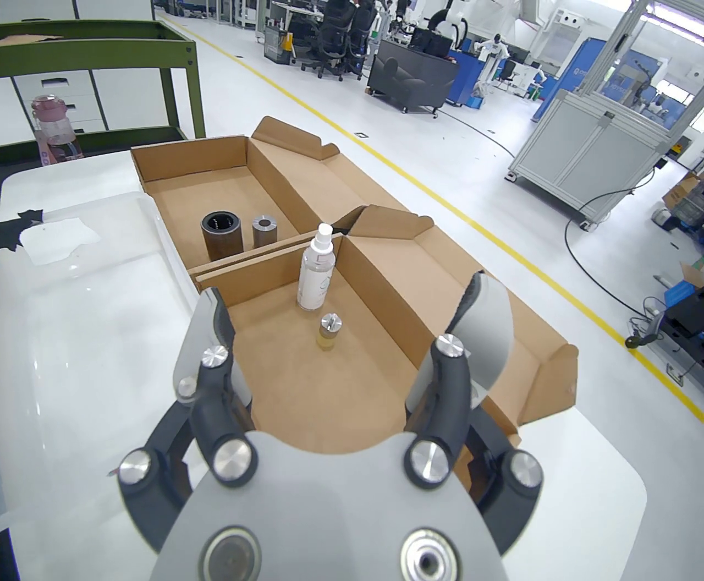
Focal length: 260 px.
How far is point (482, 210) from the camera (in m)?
2.03
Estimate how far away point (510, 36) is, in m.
5.49
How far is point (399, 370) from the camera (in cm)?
35.1
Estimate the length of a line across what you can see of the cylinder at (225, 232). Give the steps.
Actual size ≈ 4.9 cm
Edge pixels: (204, 238), (241, 229)
Size in pixels = √((241 - 204)² + (238 - 229)²) = 38 px
